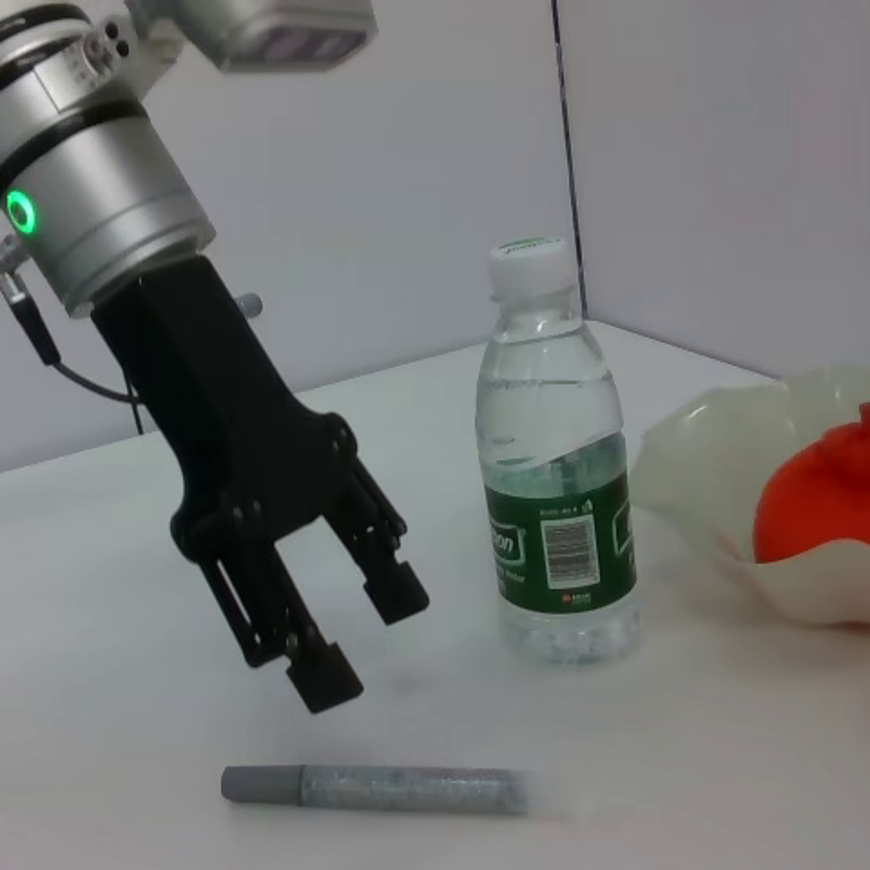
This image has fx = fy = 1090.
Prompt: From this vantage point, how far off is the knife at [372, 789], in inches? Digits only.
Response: 15.7

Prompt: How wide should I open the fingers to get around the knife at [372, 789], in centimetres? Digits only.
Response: 1.5

